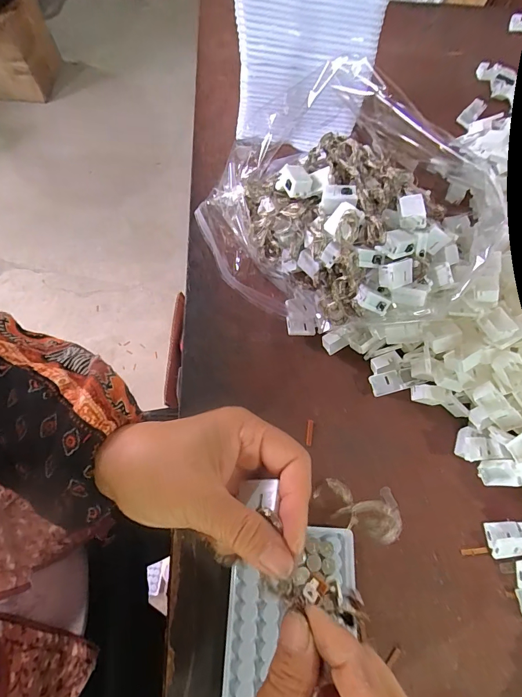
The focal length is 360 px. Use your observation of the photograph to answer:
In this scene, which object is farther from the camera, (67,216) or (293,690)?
(67,216)

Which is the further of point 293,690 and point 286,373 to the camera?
point 286,373

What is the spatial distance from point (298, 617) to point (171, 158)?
144.9 centimetres

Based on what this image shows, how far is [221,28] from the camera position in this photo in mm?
503

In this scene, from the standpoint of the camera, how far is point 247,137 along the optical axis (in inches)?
16.19

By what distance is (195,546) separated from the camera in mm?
281

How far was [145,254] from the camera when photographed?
48.42 inches

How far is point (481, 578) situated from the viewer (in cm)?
28.8

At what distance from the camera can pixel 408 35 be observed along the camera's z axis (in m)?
0.520

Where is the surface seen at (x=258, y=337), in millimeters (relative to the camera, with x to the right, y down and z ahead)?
(-2, -11, 351)

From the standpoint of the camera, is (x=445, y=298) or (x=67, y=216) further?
(x=67, y=216)

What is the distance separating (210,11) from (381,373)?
572 mm

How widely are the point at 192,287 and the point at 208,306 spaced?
27 mm

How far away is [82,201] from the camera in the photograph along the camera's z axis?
1298 mm

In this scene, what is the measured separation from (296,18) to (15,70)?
1.531 meters

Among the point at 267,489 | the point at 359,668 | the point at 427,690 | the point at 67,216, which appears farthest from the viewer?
the point at 67,216

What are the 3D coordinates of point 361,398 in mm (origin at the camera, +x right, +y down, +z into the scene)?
(94, 46, 336)

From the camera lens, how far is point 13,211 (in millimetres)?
1241

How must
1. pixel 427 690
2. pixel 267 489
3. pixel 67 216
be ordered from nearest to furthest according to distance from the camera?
pixel 267 489 → pixel 427 690 → pixel 67 216

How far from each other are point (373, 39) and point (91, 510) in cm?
43.9

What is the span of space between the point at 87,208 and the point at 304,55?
3.840 ft

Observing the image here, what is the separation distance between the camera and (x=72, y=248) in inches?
49.48

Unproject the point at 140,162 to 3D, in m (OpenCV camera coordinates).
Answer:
(-0.445, -0.685, 1.330)
